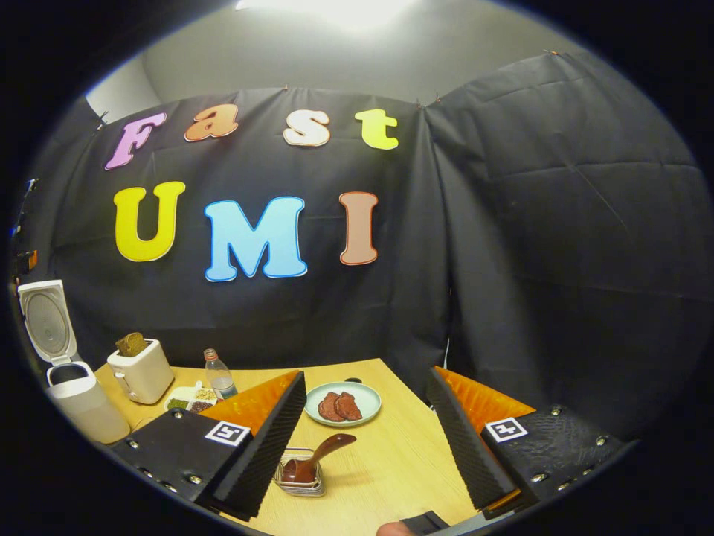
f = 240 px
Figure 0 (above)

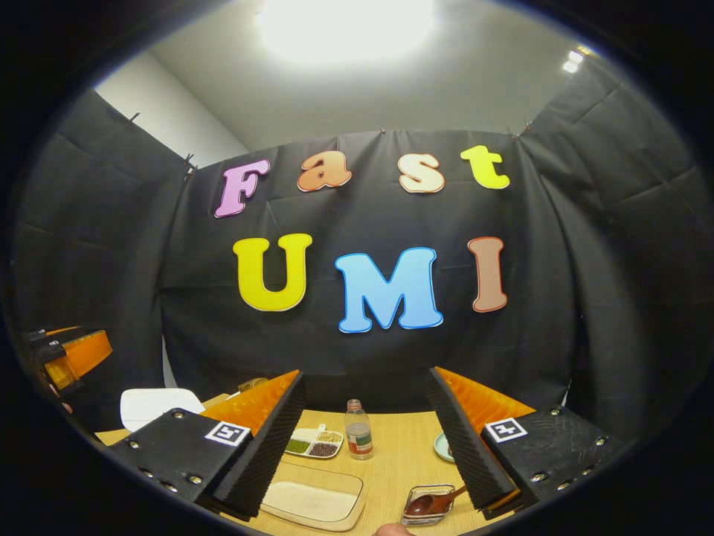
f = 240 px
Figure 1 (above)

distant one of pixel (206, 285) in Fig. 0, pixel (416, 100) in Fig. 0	pixel (416, 100) in Fig. 0
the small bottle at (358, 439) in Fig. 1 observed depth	42.2 centimetres
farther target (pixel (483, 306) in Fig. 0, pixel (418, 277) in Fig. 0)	pixel (418, 277) in Fig. 0
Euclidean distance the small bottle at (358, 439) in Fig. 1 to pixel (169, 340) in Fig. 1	104.0 centimetres
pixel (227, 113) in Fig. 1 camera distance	192.2 centimetres
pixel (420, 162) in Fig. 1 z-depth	96.5 centimetres
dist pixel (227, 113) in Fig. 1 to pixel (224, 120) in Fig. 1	16.5 centimetres
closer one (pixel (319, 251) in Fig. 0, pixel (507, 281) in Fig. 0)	pixel (507, 281) in Fig. 0
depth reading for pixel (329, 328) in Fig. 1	83.6 centimetres
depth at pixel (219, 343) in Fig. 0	73.0 centimetres
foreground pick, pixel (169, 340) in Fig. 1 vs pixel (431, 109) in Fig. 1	pixel (169, 340) in Fig. 1
